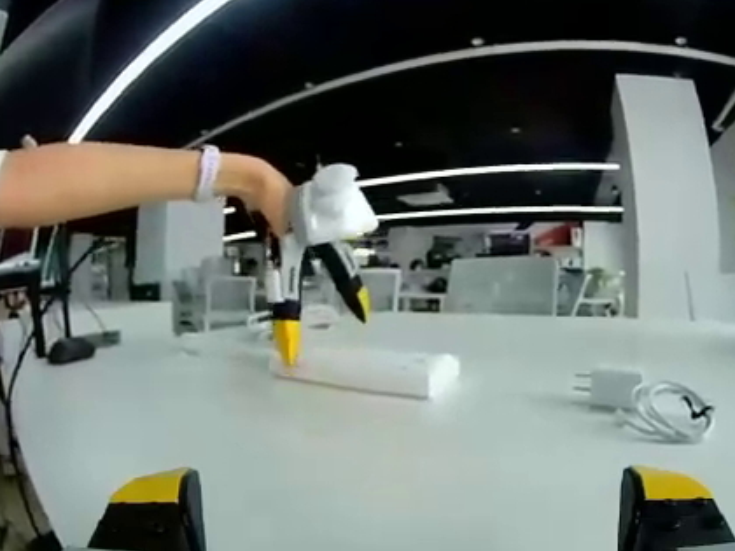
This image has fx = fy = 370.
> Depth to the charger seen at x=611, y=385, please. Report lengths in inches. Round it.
10 in
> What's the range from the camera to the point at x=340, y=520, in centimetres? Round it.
15 cm
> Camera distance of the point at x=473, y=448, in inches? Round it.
9 in
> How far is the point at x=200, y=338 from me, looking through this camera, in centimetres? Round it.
74 cm
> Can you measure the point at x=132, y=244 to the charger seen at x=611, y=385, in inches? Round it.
244 in
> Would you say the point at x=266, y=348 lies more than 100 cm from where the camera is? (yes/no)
no
